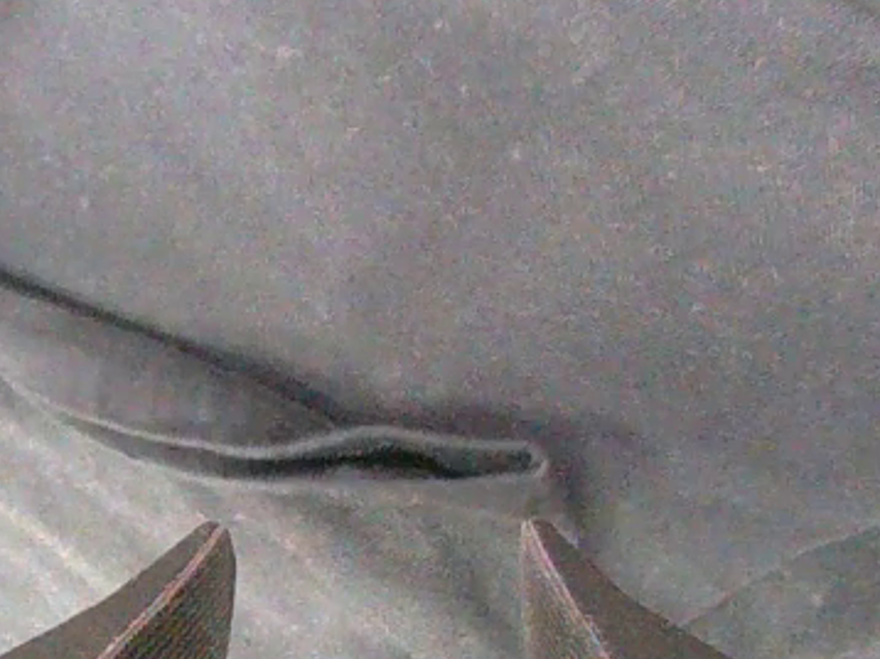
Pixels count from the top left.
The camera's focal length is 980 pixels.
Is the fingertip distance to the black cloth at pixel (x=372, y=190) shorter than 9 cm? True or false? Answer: True.
